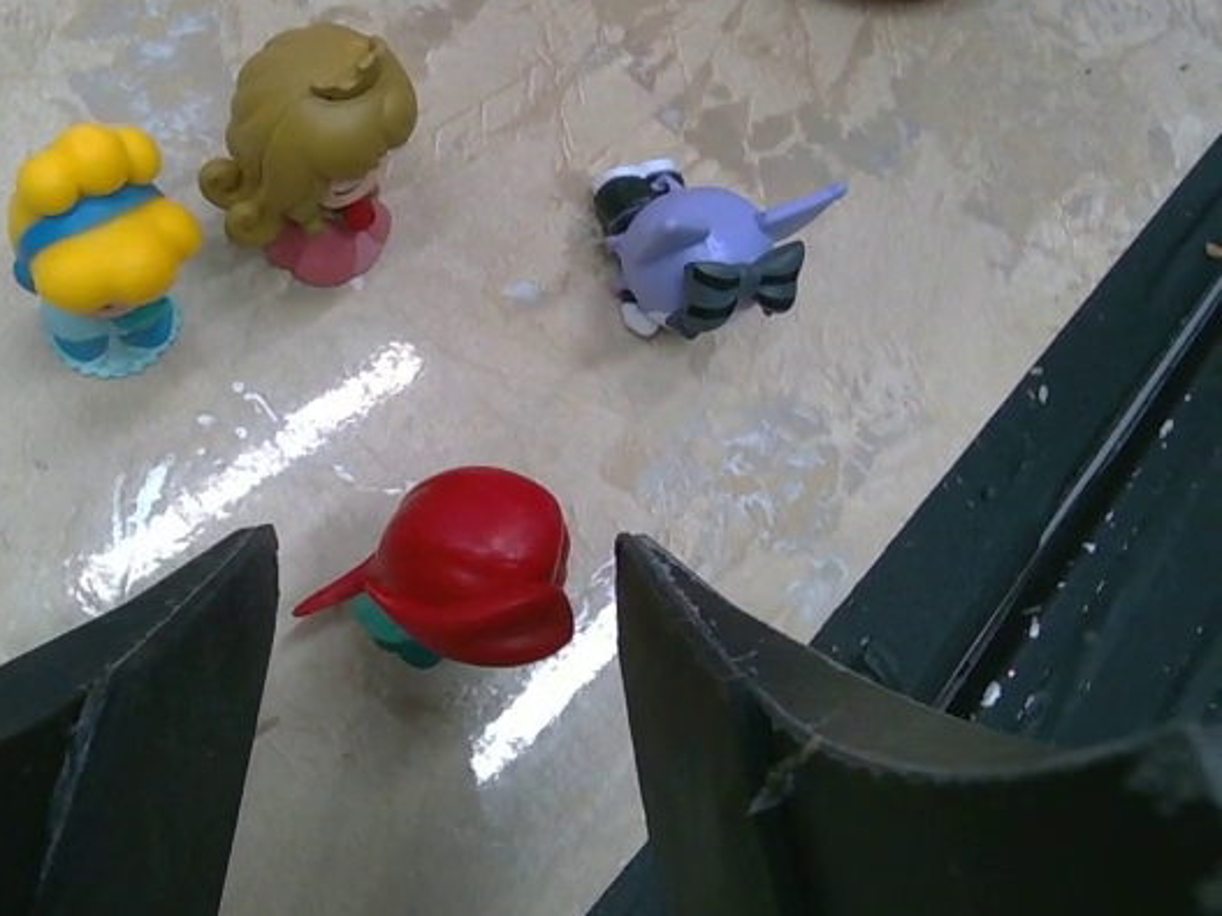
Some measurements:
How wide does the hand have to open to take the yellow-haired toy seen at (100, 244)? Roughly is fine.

0.03 meters, roughly.

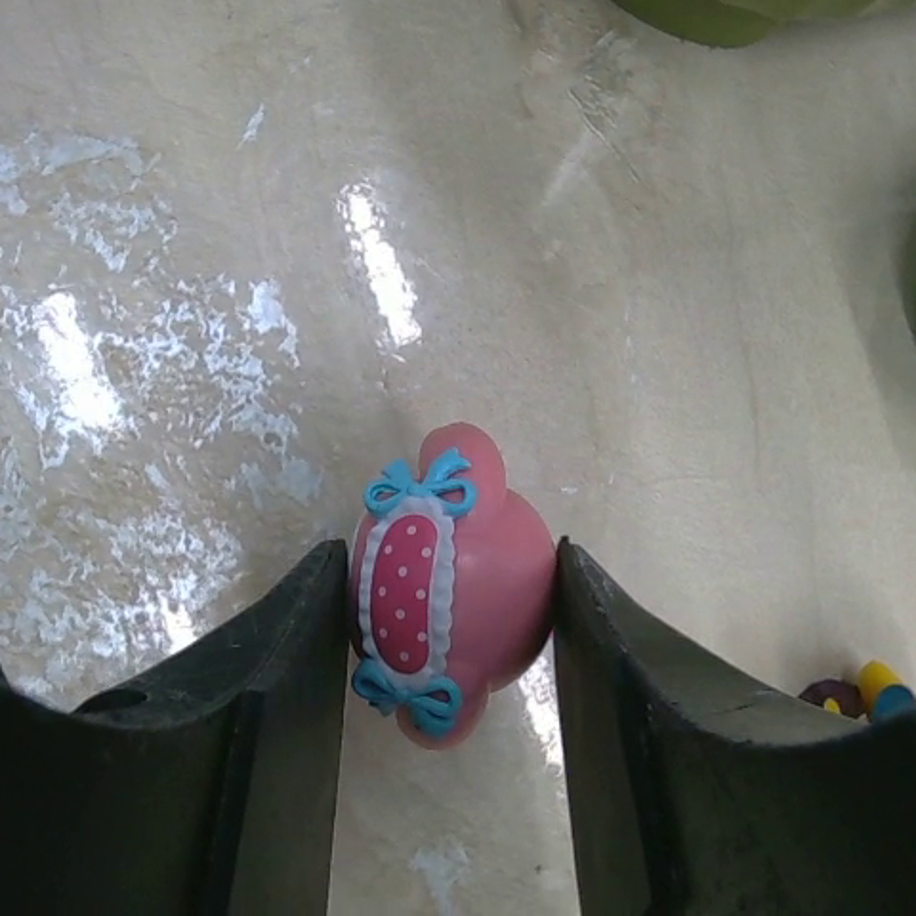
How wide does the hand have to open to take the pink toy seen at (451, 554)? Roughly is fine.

0.03 meters, roughly.

